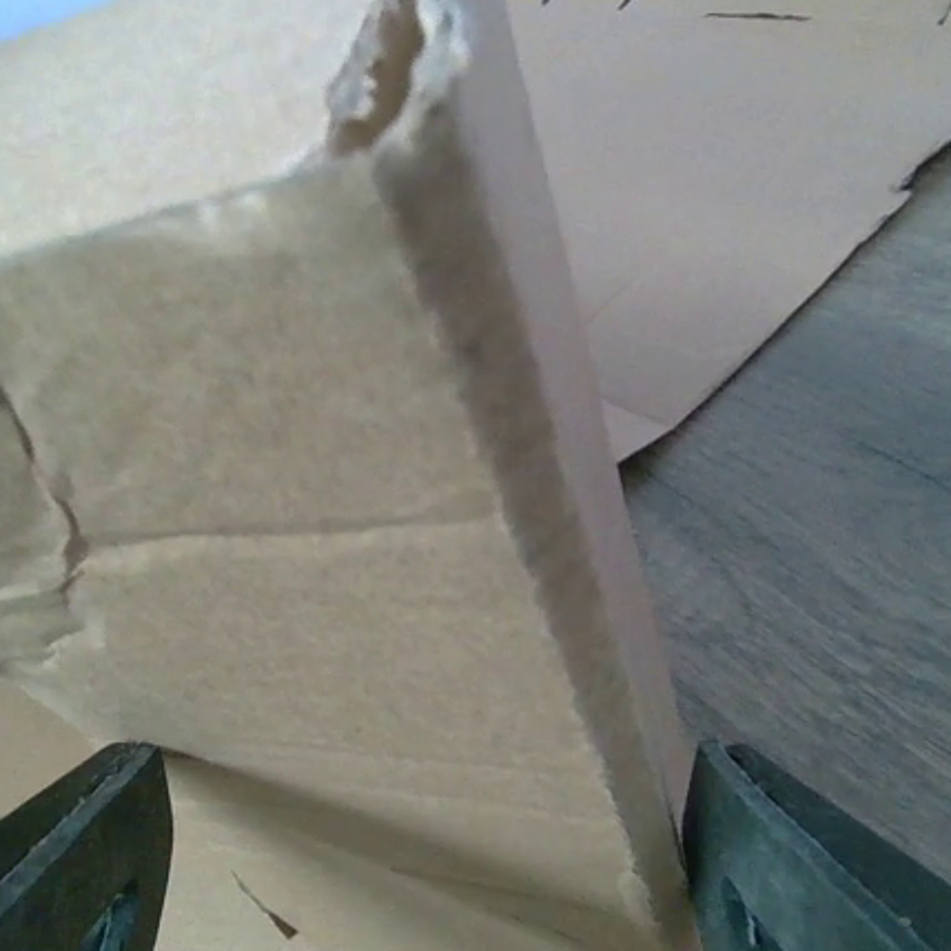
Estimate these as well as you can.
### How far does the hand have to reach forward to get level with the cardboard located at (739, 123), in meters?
0.332 m

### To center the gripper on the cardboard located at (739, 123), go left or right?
Right

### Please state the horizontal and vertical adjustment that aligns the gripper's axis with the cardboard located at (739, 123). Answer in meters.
Right: 0.135 m, then up: 0.055 m

